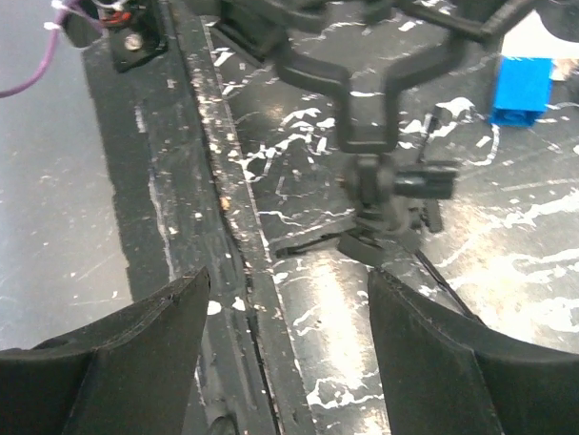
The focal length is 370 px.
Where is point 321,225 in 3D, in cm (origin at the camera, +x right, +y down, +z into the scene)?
(2.8, 0.7, 32.7)

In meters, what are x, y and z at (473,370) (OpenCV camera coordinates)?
(0.031, 0.026, 0.062)

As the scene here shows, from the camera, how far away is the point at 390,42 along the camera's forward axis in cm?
32.8

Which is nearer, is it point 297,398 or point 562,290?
point 562,290

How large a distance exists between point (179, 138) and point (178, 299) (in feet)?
1.027

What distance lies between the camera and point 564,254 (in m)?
0.266

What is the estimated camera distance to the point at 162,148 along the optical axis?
39.6cm

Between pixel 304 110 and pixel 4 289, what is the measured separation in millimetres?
415

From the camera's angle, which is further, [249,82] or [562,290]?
[249,82]

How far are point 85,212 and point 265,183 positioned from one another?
8.59 inches

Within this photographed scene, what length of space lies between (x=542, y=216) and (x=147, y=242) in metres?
0.352

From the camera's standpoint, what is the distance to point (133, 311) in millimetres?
97

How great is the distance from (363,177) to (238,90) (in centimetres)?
29.0

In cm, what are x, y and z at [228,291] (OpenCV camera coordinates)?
(-5.8, 7.0, 35.2)

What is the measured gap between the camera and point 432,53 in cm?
9.3

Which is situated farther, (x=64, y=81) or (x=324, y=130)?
(x=64, y=81)

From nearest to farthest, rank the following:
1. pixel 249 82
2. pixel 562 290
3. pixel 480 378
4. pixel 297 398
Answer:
pixel 480 378
pixel 562 290
pixel 297 398
pixel 249 82

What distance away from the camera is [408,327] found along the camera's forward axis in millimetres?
97

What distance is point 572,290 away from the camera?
26.1cm

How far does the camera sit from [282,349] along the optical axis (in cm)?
32.7

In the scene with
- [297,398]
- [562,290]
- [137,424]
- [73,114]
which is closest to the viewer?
[137,424]

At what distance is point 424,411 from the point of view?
0.278 ft

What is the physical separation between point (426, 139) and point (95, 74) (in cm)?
37.9
